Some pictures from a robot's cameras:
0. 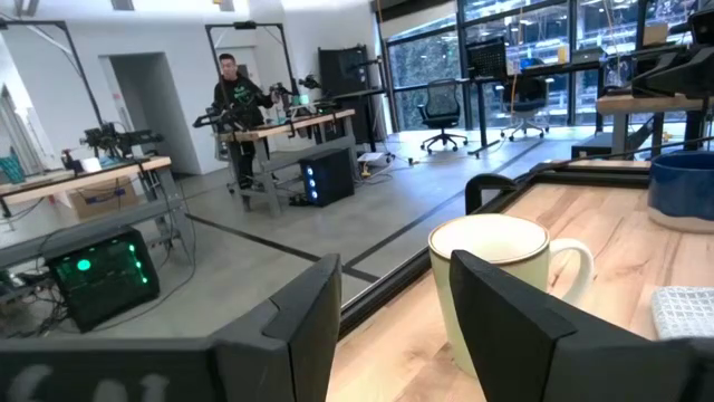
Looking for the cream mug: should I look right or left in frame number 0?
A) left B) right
B) right
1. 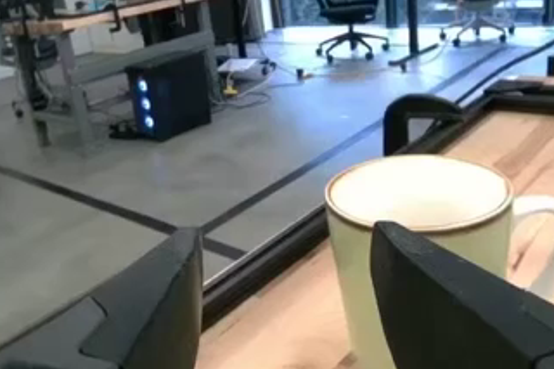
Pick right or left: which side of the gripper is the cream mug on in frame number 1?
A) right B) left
A) right
